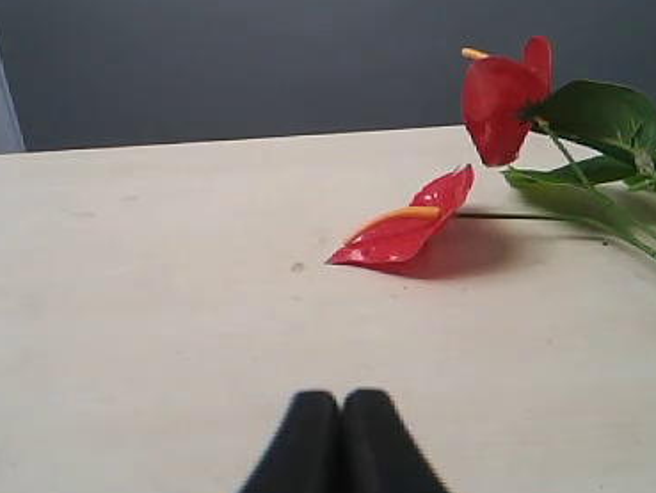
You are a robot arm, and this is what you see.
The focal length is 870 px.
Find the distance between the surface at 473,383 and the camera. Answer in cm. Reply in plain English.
The depth is 43 centimetres.

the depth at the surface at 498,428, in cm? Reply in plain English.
About 41 centimetres.

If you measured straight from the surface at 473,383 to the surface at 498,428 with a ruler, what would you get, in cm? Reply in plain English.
Roughly 3 centimetres.

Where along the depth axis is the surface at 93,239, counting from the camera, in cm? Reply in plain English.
59 centimetres, roughly.

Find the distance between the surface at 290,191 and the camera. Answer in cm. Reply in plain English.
Close to 64 centimetres.

